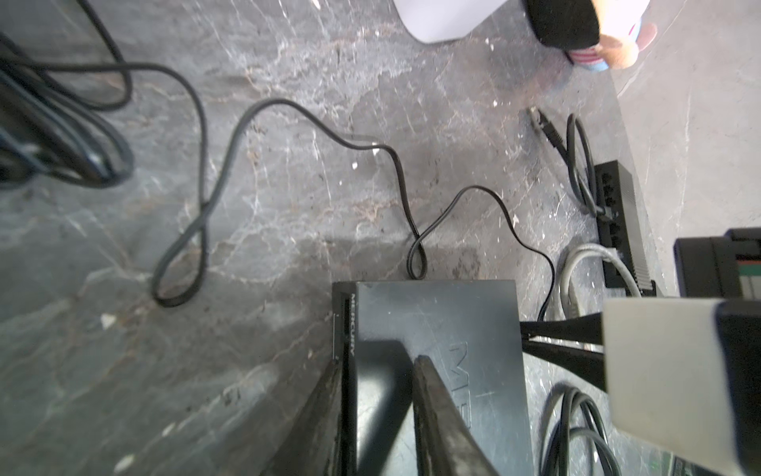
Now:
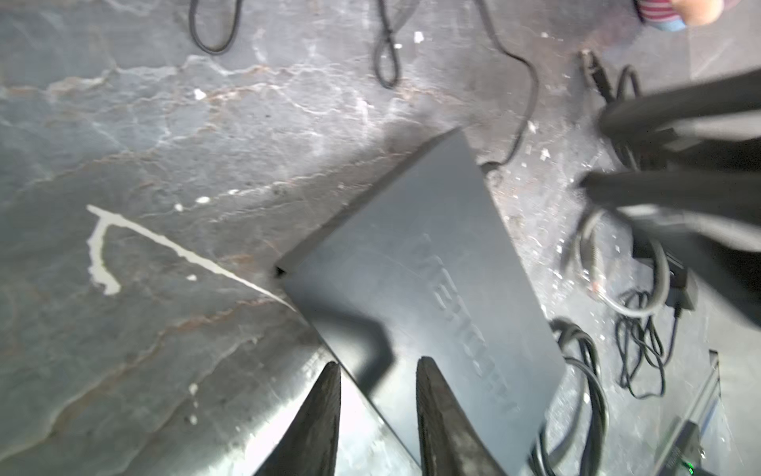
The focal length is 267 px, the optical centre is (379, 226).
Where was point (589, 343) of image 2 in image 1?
[592, 405]
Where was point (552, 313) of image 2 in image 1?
[549, 384]
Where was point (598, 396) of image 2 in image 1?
[609, 458]
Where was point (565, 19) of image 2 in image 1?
[510, 82]
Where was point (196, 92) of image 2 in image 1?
[102, 319]
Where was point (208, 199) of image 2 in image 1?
[131, 458]
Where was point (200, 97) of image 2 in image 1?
[109, 323]
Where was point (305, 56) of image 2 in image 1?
[248, 216]
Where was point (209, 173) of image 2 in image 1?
[130, 421]
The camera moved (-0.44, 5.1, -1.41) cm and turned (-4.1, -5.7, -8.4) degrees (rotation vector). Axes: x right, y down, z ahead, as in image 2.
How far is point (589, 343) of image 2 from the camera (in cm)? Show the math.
In image 1: (592, 405)
Lens distortion: small, but non-square pixels can throw off triangulation
Estimated depth ~ 22.2 cm
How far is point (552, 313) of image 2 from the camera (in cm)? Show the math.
In image 1: (549, 384)
Lens distortion: small, but non-square pixels can throw off triangulation
Estimated depth ~ 20.9 cm
